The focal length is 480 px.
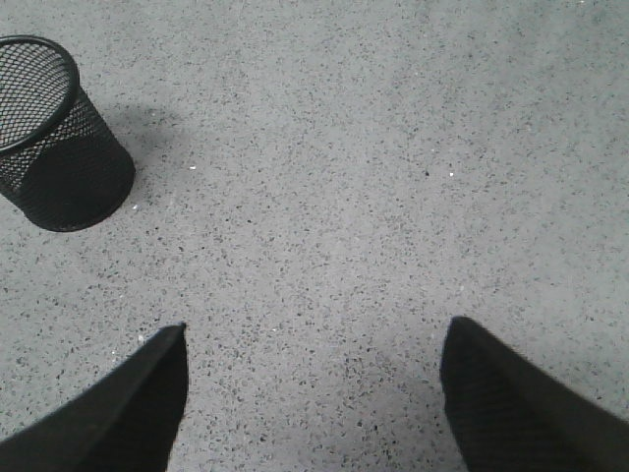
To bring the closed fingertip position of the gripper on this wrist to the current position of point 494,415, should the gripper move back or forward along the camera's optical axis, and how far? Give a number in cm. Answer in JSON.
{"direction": "back", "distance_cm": 3.0}

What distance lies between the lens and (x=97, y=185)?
32.1 cm

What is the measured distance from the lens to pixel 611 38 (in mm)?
407

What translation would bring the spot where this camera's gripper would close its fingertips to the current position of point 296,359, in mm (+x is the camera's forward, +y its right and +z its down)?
(176, -14, 49)

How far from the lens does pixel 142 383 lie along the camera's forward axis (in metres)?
0.086

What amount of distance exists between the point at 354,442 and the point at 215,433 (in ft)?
0.258

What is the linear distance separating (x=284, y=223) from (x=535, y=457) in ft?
0.893

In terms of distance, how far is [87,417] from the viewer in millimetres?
75

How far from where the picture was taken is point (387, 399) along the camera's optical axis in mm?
281

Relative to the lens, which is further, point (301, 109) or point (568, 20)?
point (568, 20)

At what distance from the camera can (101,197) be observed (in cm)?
32.9

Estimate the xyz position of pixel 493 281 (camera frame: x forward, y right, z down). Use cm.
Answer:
(31.2, 11.3, 3.6)

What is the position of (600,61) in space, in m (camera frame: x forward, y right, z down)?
(0.396, 0.230, -0.134)

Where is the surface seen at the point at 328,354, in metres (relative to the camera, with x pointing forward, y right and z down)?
(0.294, 0.006, 0.078)

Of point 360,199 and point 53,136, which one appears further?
point 360,199

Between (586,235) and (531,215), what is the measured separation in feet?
0.119

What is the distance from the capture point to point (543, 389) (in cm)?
8.1

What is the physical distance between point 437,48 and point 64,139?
297mm

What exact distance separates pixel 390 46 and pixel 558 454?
1.293 feet

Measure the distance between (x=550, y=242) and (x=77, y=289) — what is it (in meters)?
0.315

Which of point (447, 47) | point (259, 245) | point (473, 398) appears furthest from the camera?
point (447, 47)

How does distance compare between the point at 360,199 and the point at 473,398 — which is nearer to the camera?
the point at 473,398

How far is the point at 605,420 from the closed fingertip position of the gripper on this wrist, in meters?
0.062

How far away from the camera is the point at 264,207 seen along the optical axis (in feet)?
1.125

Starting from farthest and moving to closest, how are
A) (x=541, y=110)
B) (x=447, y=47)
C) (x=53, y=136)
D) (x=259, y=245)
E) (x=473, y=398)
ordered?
(x=447, y=47) > (x=541, y=110) > (x=259, y=245) > (x=53, y=136) > (x=473, y=398)

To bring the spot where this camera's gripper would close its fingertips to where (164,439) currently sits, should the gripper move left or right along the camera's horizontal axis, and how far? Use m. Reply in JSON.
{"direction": "left", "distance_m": 0.031}

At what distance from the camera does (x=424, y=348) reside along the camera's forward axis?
0.294 m
